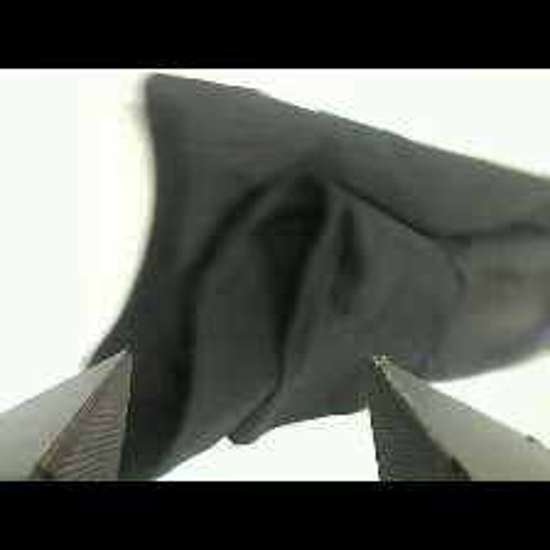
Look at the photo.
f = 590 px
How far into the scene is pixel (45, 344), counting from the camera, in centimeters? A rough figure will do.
Estimated at 25 cm.

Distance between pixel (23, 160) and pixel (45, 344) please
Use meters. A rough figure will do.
Just about 0.08 m.

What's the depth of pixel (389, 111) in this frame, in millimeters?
The depth is 335 mm.

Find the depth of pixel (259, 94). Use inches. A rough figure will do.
11 in.

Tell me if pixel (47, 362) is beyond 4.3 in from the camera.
yes

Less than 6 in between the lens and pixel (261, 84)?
no

